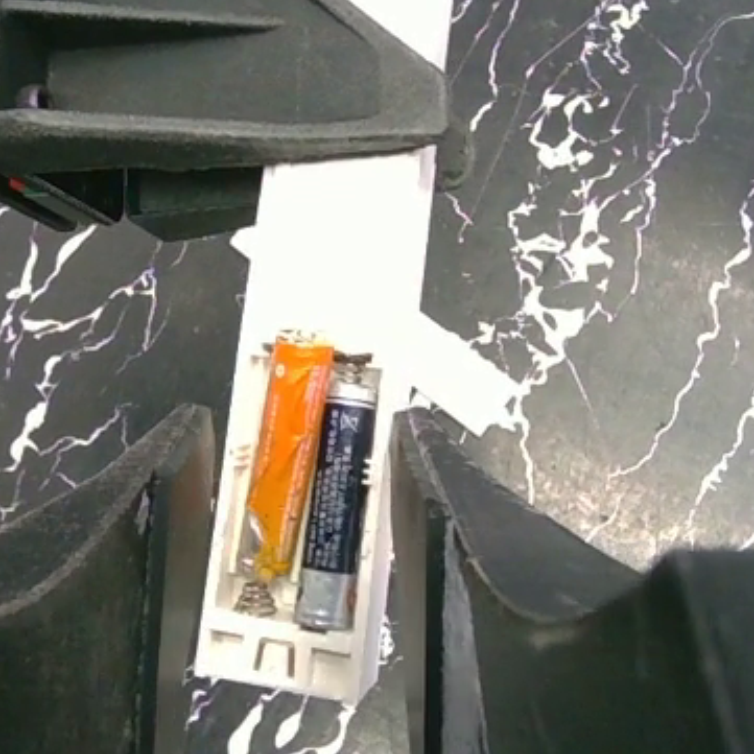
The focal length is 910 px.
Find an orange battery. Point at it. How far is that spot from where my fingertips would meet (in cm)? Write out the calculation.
Where the fingertips would meet: pixel (296, 428), depth ≈ 14.9 cm
Orange battery: pixel (301, 354), depth ≈ 15.6 cm
Forward = object depth − fingertip depth = 15.6 − 14.9 = 0.7 cm
Right of the fingertips ≈ 0.1 cm
Down from the fingertips ≈ -1.2 cm
Distance = √(forward² + right² + down²) = √(0.7² + 0.1² + (-1.2)²) = 1.4 cm
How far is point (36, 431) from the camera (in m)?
0.428
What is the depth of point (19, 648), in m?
0.070
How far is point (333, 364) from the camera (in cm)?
15.9
